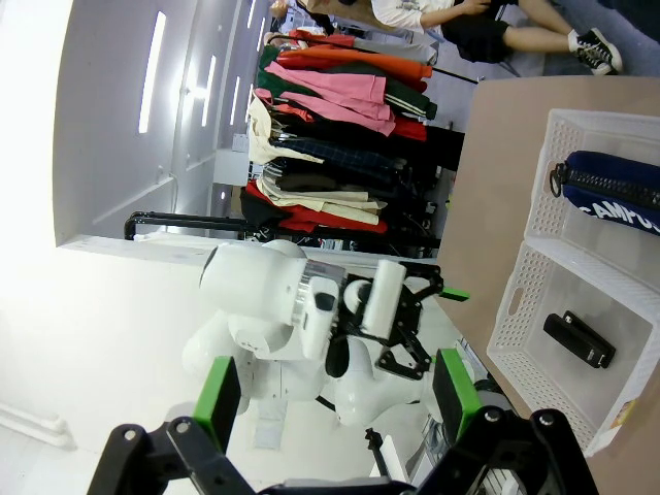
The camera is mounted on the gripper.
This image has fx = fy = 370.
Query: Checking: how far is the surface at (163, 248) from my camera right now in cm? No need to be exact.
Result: 199
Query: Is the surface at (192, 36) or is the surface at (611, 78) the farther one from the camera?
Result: surface at (192, 36)
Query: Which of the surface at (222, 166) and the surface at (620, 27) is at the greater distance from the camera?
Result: surface at (222, 166)
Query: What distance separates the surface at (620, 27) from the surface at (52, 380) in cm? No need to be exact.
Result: 374
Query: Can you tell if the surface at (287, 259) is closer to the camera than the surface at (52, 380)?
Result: yes
